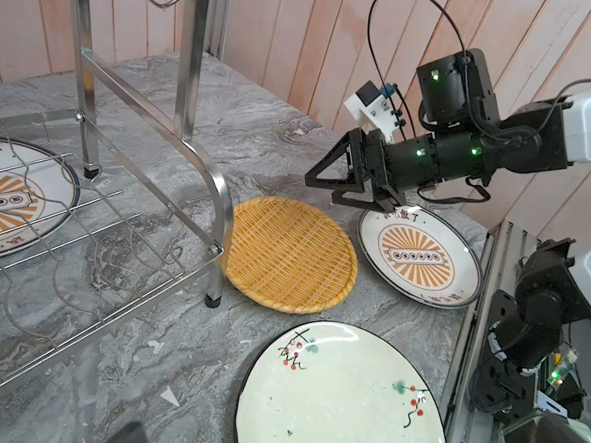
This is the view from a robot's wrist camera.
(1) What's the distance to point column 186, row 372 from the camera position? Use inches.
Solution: Looks like 14.5 in.
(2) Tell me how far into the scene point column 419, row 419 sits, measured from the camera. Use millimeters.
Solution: 374 mm from the camera.
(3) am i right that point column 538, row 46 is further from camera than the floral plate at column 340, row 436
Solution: Yep
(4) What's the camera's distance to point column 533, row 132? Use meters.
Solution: Depth: 0.350 m.
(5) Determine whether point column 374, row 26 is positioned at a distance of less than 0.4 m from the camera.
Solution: Nope
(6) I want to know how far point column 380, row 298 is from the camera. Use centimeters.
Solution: Its depth is about 49.4 cm.
